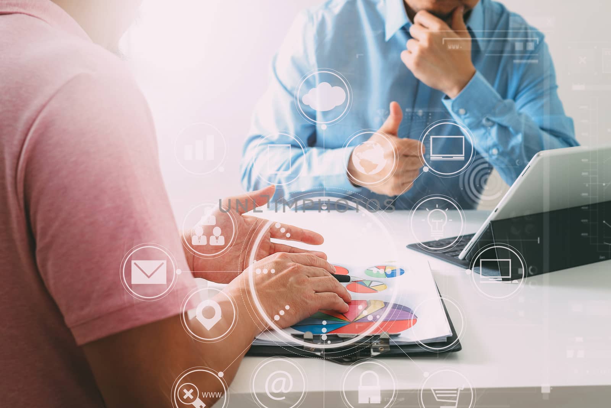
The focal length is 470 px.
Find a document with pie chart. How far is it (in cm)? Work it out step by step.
Location: (380, 307)
Edge pixels: (255, 340), (438, 299)
Size in pixels = sqrt((438 - 255)**2 + (340 - 299)**2) = 188 px
True size ~ 21.0 cm
Distance = focal length * true size / size in pixels = 470 * 21.0 / 188 = 52.5 cm
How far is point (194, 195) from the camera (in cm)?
58.3
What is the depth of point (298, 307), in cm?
52.1
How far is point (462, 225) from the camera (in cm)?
70.7
